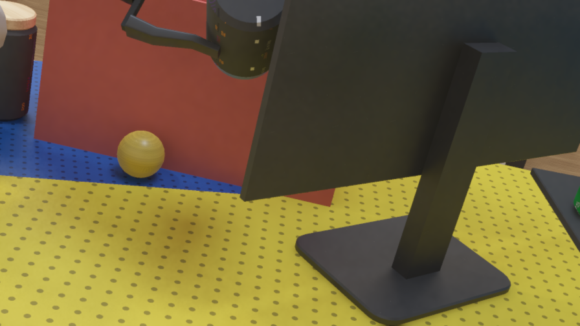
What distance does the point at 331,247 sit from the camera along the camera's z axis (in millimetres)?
1019

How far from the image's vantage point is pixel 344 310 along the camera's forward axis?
92.9 cm

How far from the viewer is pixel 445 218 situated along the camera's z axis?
0.981 metres

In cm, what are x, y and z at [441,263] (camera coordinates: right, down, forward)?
(17.3, 11.5, 102.2)

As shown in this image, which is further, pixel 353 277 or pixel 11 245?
pixel 353 277

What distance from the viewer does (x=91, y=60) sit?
106.7 centimetres

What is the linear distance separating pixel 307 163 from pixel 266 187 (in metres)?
0.048

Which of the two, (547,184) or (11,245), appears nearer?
(547,184)

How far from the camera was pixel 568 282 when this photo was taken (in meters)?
1.094

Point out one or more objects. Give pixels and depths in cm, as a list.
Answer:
- jar [243, 35]: 79.3 cm
- ball [140, 154]: 105.1 cm
- monitor [408, 121]: 90.6 cm

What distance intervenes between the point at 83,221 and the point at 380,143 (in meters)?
0.332

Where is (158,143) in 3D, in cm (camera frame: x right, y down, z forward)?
(-15.6, -2.4, 106.9)

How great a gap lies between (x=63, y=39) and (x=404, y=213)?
47.8 cm

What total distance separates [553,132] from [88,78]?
0.564 metres

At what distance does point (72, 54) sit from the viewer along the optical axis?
3.495ft

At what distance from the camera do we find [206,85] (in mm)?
1071

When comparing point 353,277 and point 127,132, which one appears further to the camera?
point 127,132

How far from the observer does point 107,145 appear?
1113mm
